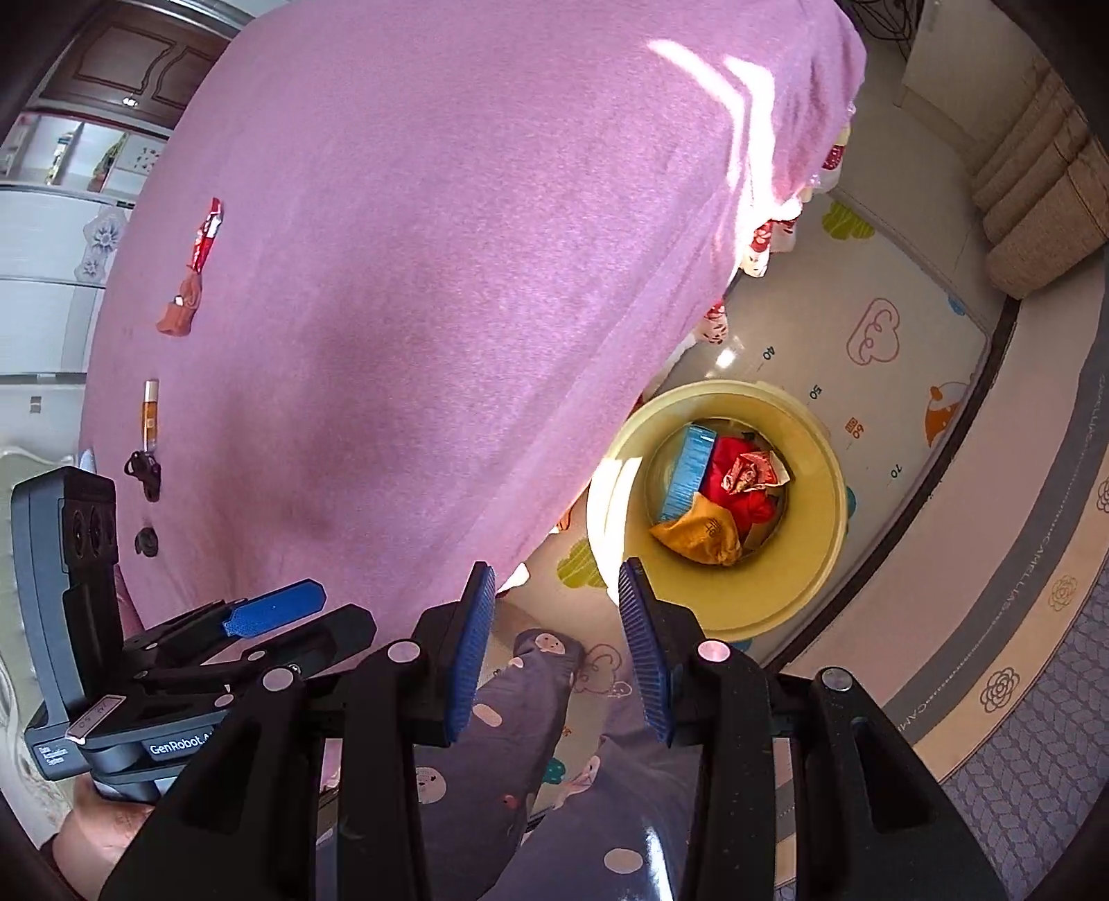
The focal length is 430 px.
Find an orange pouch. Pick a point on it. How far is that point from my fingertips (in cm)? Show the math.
Where the fingertips would meet: pixel (555, 582), depth ≈ 12.9 cm
Orange pouch: pixel (701, 534), depth ≈ 58.4 cm
Forward = object depth − fingertip depth = 58.4 − 12.9 = 45.5 cm
Right of the fingertips ≈ 21.4 cm
Down from the fingertips ≈ 6.3 cm
Total distance = √(forward² + right² + down²) = √(45.5² + 21.4² + 6.3²) = 50.7 cm
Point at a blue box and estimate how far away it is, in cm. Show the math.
Location: (687, 472)
Edges: (673, 519), (701, 427)
Apparent size = √((701 − 673)² + (519 − 427)²) = 96 px
Physical size ≈ 14.7 cm
Depth = focal length × physical size / apparent size = 430 × 14.7 / 96 = 65.8 cm
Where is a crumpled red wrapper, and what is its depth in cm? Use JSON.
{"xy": [753, 472], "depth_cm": 57.8}
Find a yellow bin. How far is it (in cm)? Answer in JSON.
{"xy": [818, 576], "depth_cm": 37.4}
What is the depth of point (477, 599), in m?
0.100
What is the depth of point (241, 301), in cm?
33.1
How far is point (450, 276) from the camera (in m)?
0.221
